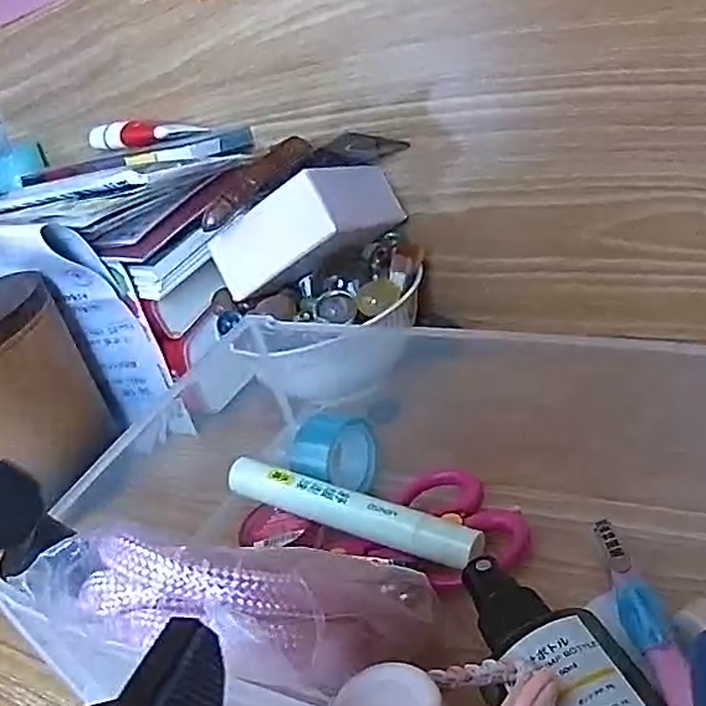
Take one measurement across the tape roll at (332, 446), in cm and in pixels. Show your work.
Physical size ≈ 3.6 cm
Edge pixels: (295, 435), (377, 462)
Size in pixels = √((377 − 295)² + (462 − 435)²) = 86 px
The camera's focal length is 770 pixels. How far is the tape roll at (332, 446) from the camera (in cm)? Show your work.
Depth = focal length × physical size ÷ size in pixels = 770 × 3.6 ÷ 86 = 32.2 cm
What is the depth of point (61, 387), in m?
0.34
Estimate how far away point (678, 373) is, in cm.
24.7
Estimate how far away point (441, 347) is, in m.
0.28
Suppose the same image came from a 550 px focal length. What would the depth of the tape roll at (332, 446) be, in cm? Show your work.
Depth = focal length × physical size ÷ size in pixels = 550 × 3.6 ÷ 86 = 23.0 cm
